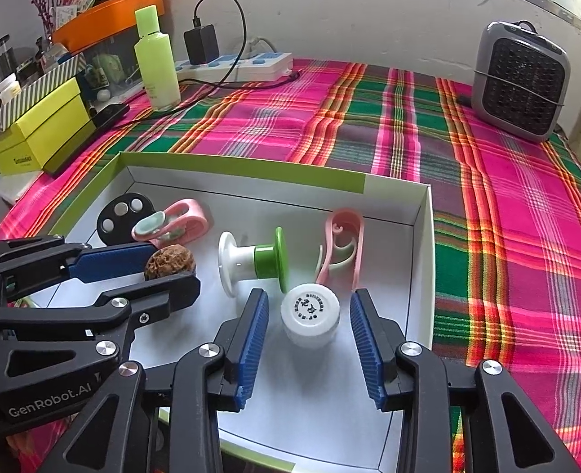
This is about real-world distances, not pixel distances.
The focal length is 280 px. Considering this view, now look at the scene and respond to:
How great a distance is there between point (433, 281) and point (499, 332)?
0.213ft

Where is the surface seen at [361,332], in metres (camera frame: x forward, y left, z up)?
(0.096, -0.026, -0.036)

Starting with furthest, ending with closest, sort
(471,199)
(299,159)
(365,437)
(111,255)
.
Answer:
(299,159), (471,199), (111,255), (365,437)

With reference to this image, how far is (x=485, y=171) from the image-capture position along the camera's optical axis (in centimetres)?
19.5

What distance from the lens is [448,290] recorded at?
135 millimetres

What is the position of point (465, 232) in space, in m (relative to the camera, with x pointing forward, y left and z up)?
(0.158, -0.116, 0.002)

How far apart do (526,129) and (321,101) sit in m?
0.25

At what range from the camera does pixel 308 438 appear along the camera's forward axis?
9.8 cm

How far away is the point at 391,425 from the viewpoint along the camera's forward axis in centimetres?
9.6

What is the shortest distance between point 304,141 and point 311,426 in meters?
0.22

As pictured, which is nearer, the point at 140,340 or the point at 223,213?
the point at 140,340

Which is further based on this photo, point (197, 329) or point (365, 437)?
point (197, 329)

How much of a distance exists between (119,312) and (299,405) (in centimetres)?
8.6

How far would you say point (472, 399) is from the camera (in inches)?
2.34

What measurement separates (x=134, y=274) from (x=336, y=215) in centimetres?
13.4

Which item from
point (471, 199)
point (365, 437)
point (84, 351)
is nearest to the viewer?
point (84, 351)

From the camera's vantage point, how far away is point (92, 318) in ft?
0.26

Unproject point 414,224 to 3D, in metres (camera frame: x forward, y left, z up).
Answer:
(0.160, -0.077, 0.007)

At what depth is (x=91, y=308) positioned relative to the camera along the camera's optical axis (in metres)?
0.09

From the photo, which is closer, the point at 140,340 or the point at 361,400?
the point at 361,400

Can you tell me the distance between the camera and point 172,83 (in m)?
0.31

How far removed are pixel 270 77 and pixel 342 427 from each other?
1.284 ft

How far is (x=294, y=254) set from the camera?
160 mm
